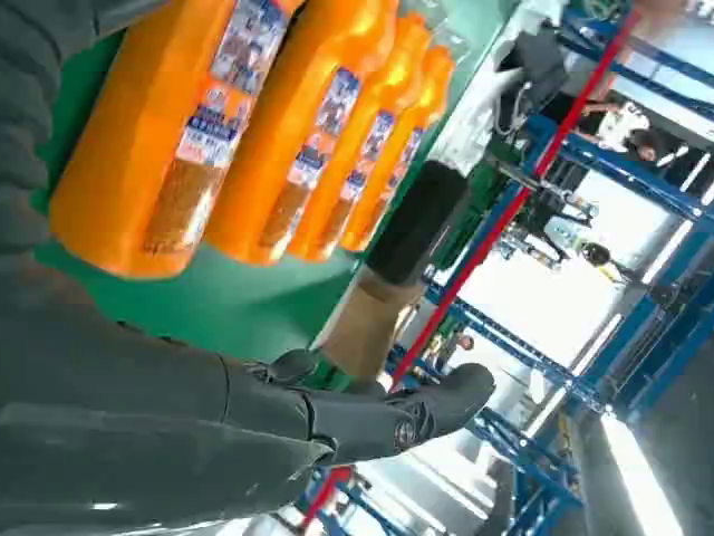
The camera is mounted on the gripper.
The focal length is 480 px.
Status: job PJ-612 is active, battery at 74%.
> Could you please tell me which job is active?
Job PJ-612.
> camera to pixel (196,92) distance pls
The distance between the camera and pixel (196,92) comes out to 27.5 cm.
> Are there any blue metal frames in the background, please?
Yes, there are blue metal frames in the background.
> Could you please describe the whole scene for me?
Four orange bottles with printed labels stand in a row on a green surface, with dark robotic fingers close to the camera. Behind them is a bright indoor workspace with blue metal frames, strip lights, a red bar and a few people. The view appears tilted on its side.
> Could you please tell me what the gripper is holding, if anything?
The gripper doesn't appear to be holding anything.
